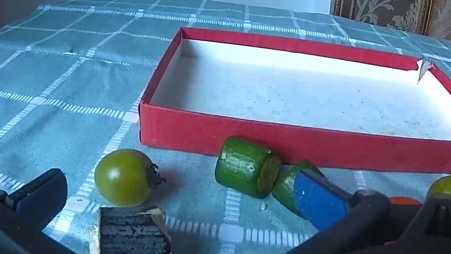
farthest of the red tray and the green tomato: red tray
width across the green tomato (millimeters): 34
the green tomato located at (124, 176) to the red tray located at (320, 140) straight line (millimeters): 127
